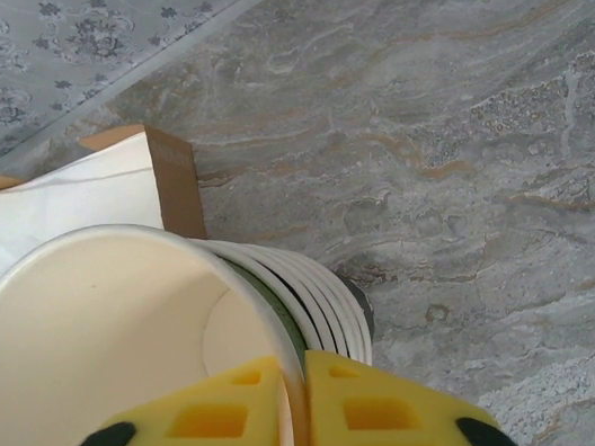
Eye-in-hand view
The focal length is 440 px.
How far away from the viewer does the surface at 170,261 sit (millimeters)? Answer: 124
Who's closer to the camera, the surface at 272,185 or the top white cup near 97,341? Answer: top white cup near 97,341
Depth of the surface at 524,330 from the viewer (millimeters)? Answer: 265
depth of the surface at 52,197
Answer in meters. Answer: 0.338
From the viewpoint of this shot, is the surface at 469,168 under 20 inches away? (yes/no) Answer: Yes.
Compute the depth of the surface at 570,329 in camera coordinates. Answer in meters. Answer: 0.258
